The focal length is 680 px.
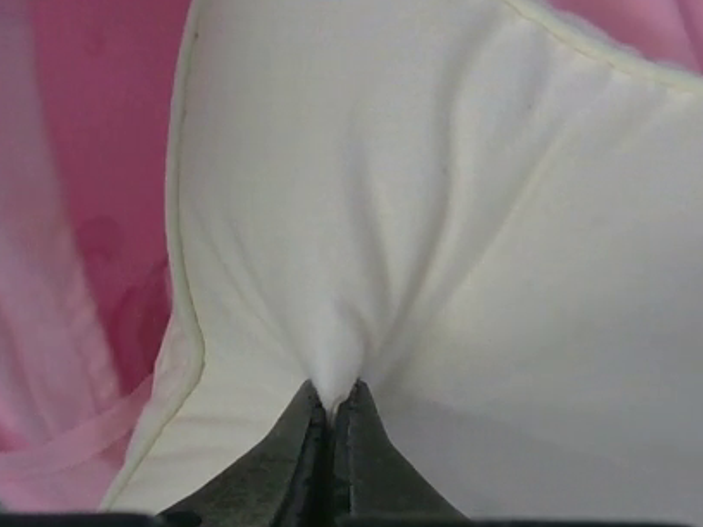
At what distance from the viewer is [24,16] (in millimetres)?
253

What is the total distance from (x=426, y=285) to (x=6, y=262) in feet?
0.616

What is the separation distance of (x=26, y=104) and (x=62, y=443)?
0.136 meters

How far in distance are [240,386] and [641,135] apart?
121mm

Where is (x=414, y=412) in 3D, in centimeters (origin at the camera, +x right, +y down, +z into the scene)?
(1.6, 3.9, 17.3)

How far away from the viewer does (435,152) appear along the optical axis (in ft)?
0.548

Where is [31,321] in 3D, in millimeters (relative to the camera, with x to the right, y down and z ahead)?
(-129, 23, 273)

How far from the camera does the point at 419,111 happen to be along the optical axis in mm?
167

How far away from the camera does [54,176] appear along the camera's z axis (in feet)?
0.862

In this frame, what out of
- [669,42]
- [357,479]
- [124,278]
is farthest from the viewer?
[124,278]

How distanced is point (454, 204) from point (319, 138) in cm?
3.7

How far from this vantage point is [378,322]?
154mm

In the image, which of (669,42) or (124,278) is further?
(124,278)

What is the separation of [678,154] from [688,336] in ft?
0.160

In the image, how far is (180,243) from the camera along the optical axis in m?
0.170

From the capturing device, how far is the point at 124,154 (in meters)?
0.261

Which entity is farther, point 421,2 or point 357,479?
point 421,2

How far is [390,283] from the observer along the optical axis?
0.159 metres

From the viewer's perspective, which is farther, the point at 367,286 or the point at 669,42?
the point at 669,42

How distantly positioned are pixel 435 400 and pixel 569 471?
45 millimetres

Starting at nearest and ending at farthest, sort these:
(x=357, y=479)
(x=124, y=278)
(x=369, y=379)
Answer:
(x=357, y=479) → (x=369, y=379) → (x=124, y=278)

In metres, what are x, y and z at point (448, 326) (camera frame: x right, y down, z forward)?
(0.025, 0.016, 0.173)

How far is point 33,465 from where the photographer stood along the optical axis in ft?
0.927
